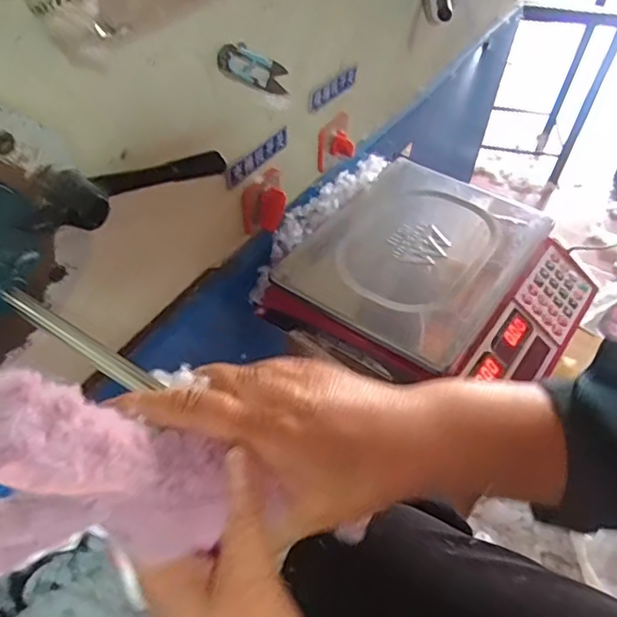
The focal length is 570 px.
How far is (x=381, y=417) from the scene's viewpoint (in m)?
0.27

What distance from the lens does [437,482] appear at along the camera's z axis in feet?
0.90

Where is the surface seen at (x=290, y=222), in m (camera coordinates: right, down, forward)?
(-0.021, -0.101, 0.668)

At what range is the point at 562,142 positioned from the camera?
161.3cm

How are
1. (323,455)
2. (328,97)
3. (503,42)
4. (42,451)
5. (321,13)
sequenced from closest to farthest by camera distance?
(42,451), (323,455), (321,13), (328,97), (503,42)

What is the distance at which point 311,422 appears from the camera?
254 mm

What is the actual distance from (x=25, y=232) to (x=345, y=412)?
0.25 metres

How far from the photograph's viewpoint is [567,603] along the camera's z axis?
400 millimetres

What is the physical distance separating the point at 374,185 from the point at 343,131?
0.260 feet

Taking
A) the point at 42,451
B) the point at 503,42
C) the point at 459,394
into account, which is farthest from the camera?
the point at 503,42

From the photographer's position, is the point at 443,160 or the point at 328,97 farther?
the point at 443,160

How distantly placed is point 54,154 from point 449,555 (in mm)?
395

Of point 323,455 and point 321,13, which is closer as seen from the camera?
point 323,455

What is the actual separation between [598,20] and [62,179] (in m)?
1.39

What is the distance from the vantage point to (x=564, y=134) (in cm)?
161.5

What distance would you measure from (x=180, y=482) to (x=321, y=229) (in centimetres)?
48.0

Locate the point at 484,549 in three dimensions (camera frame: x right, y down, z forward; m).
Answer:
(0.135, 0.184, 0.436)

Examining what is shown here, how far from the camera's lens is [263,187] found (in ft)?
2.03

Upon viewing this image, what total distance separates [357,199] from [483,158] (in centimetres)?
113.5

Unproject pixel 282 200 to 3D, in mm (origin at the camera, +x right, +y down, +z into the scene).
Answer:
(-30, -121, 638)

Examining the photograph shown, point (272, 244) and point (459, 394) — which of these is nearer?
point (459, 394)

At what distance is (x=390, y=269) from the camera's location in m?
0.64

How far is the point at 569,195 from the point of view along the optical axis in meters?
1.63
